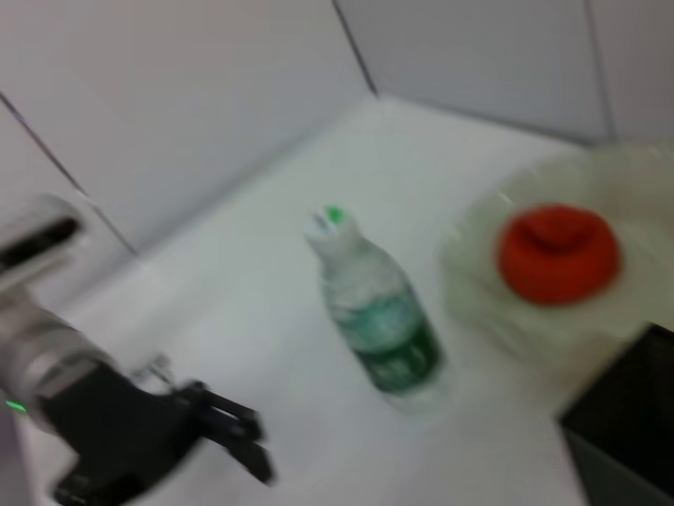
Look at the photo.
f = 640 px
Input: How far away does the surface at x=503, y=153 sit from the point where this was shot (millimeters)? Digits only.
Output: 693
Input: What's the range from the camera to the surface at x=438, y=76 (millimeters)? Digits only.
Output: 770
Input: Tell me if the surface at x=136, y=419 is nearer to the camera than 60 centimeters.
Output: yes
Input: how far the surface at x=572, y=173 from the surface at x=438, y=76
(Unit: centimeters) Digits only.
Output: 28.6
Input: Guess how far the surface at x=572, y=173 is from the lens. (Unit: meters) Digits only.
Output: 0.537
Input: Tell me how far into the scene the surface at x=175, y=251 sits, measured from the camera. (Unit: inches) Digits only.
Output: 32.9
